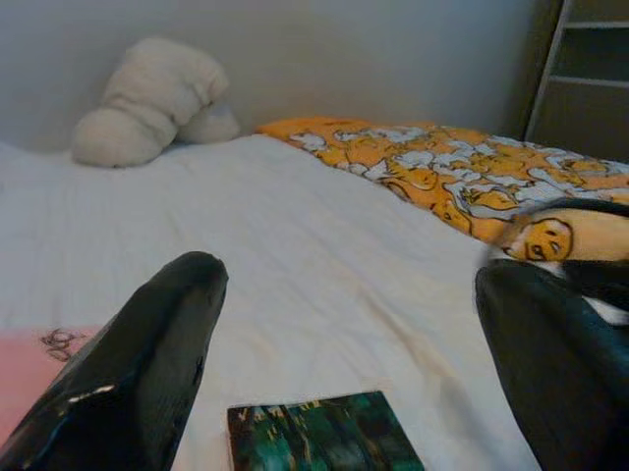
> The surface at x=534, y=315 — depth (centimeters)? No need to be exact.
8 cm.
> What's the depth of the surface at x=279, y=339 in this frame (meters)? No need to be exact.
0.43 m.
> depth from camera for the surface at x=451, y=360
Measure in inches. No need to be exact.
16 in.
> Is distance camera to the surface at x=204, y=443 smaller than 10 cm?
No.
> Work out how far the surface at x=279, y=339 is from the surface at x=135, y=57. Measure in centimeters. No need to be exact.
85 cm.
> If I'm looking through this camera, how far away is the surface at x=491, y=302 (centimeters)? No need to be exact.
9 cm.
